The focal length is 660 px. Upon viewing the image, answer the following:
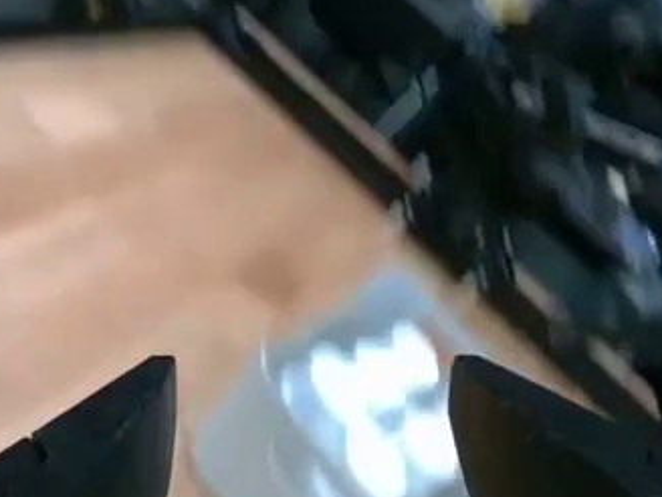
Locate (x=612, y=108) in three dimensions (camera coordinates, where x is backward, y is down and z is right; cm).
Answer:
(-56.8, -11.3, 22.4)

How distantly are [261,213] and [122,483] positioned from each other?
50.0cm

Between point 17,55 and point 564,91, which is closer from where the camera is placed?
point 17,55

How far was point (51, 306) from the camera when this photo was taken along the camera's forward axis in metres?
0.340

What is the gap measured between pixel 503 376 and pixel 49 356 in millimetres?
279

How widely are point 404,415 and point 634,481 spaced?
30.2 centimetres

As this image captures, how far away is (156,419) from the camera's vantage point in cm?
8.9

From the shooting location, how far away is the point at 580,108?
54.3 cm

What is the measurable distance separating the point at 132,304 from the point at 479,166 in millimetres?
451

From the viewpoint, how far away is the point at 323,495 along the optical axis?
0.935 feet

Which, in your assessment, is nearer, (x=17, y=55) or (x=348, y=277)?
(x=17, y=55)

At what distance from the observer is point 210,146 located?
596mm

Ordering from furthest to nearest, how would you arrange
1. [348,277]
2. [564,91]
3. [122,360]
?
[348,277] > [564,91] > [122,360]

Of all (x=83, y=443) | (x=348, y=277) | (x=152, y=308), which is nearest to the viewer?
(x=83, y=443)

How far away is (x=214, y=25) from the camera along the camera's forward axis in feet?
2.571

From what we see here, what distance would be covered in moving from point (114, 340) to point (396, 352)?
167 mm

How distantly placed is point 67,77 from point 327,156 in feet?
1.096

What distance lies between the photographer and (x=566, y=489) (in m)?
0.073

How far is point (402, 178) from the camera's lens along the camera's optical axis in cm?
79.7

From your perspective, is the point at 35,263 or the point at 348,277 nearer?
the point at 35,263

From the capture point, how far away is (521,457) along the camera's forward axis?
81mm

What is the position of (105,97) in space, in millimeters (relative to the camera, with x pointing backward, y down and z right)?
(-528, -126, -188)

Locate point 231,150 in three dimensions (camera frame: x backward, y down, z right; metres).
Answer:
(-0.615, -0.093, -0.096)
